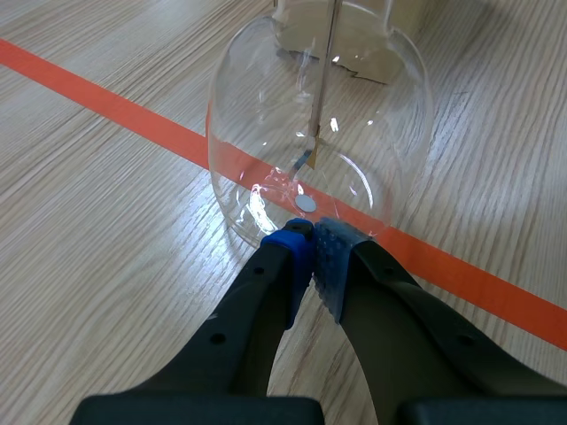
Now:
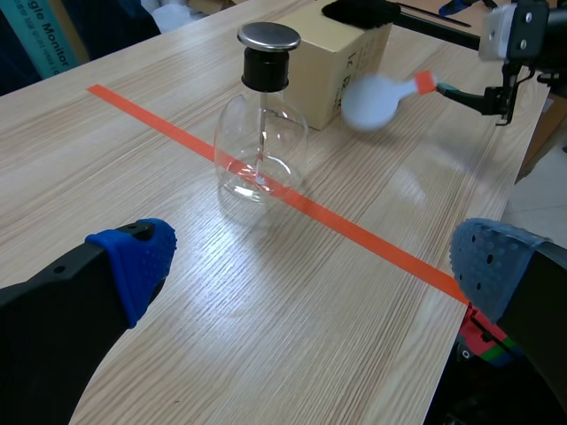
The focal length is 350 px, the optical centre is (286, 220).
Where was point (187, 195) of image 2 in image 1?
[164, 254]
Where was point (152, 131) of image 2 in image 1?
[85, 115]
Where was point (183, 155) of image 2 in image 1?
[149, 160]
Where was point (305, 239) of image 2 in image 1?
hidden
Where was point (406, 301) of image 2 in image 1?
out of view
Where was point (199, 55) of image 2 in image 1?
out of view
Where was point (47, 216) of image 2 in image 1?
out of view
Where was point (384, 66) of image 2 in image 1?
out of view
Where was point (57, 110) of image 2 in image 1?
out of view
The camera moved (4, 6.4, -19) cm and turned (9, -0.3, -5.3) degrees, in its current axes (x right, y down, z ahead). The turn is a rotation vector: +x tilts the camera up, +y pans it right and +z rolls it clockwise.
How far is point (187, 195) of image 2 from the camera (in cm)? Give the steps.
In image 1: (164, 254)
Lens distortion: small
Without the rotation = (164, 254) rotated by (-9, 0.3, 5.3) degrees = (158, 299)
Disparity in y = 299 - 195 = 104 px
Pixels from centre = 299 - 220 = 79 px
Depth = (focal length · move down - pixels from centre · move ahead) / disparity = (350 · 6.4 - 79 · (-19)) / 104 = (2240 - (-1501)) / 104 = 3741 / 104 = 36.0 cm
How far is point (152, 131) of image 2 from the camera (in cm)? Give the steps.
In image 1: (85, 115)
Lens distortion: small
Without the rotation = (85, 115) rotated by (-9, 0.3, 5.3) degrees = (102, 156)
Disparity in x = 102 - 152 = -50 px
Pixels from centre = 102 - 286 = -184 px
Depth = (focal length · move right - pixels from centre · move ahead) / disparity = (350 · 4 - (-184) · (-19)) / (-50) = (1400 - 3496) / (-50) = -2096 / (-50) = 41.9 cm
